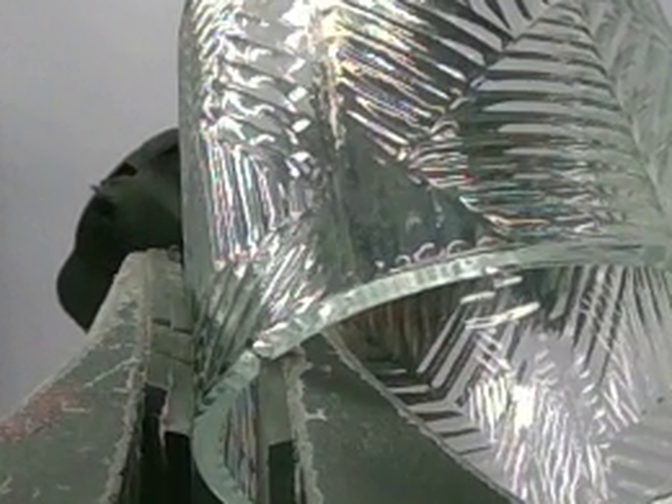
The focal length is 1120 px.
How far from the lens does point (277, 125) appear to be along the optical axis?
0.13 meters

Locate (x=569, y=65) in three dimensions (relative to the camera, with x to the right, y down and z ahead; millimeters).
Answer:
(27, -22, 130)

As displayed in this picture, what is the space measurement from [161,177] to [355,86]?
23.7 cm

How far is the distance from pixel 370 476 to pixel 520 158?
5.1 centimetres

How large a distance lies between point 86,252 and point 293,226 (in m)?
0.26

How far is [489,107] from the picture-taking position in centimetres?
12.5

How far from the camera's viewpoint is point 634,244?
118 mm

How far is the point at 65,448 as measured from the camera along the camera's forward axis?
0.09m

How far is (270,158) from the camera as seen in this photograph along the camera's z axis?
12.9 centimetres

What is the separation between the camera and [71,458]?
0.271ft

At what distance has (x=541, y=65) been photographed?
129mm

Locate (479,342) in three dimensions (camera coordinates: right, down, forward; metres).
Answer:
(0.021, 0.013, 0.174)

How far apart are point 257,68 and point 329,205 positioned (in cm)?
2.5

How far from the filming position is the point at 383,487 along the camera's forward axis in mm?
79

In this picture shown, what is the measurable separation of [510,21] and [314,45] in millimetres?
23

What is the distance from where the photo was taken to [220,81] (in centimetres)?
14.2

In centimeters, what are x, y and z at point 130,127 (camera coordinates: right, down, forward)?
(-13.1, -7.9, 70.1)
